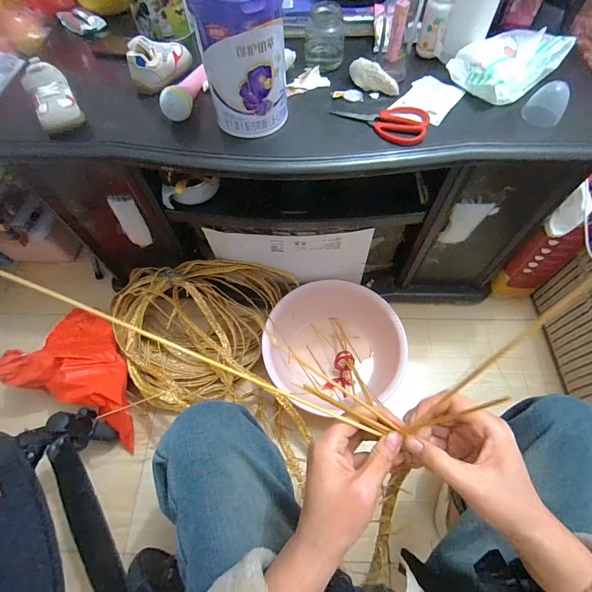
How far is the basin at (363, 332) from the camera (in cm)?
86.8
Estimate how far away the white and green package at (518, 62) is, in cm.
57.7
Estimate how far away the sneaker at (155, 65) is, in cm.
59.8
